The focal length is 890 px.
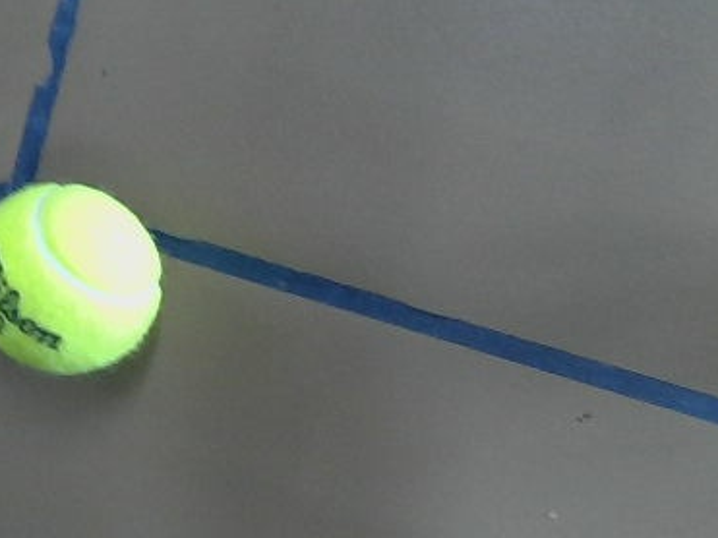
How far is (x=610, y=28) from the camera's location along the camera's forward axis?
351 mm

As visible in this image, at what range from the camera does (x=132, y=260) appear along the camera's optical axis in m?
0.316

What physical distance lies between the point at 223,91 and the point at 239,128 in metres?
0.016

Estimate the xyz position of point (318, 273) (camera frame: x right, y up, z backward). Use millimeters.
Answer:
(-16, -2, -359)

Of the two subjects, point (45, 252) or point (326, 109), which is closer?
point (45, 252)

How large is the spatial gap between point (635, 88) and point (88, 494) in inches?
10.75

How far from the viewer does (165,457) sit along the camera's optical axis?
14.28 inches

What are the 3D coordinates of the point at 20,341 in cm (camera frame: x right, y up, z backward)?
(-11.6, -2.5, -30.8)

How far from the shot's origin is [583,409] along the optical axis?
35.1cm

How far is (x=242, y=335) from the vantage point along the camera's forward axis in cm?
36.1

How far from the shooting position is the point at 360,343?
0.357 meters

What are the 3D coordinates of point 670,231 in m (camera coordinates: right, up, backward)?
(0.121, 0.015, -0.349)

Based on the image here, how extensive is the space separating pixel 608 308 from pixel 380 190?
101 mm

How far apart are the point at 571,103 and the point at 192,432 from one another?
200 mm

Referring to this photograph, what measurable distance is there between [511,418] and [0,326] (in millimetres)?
193

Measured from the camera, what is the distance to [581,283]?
0.351 m

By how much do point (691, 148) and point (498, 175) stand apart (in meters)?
0.075

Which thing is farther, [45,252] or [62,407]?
[62,407]

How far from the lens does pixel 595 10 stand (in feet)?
1.153

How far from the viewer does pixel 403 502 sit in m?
0.356

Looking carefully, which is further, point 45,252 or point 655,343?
point 655,343
